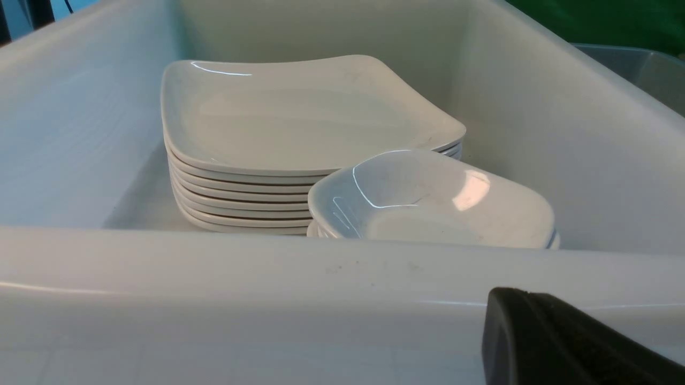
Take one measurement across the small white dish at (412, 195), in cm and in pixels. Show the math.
Real size ~ 13.6 cm
Opposite edges: (310, 190), (548, 203)
Apparent size = sqrt((548 - 310)**2 + (203 - 190)**2) = 238 px
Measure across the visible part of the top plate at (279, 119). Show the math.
Real size ~ 24.5 cm
Opposite edges: (163, 121), (442, 111)
Apparent size = sqrt((442 - 163)**2 + (121 - 111)**2) = 279 px
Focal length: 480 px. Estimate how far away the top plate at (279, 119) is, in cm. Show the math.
Depth = focal length * real size / apparent size = 480 * 24.5 / 279 = 42.2 cm
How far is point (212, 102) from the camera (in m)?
0.465
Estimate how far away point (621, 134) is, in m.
0.291
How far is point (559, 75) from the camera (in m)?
0.367
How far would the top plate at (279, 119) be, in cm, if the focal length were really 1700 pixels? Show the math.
Depth = focal length * real size / apparent size = 1700 * 24.5 / 279 = 149.3 cm
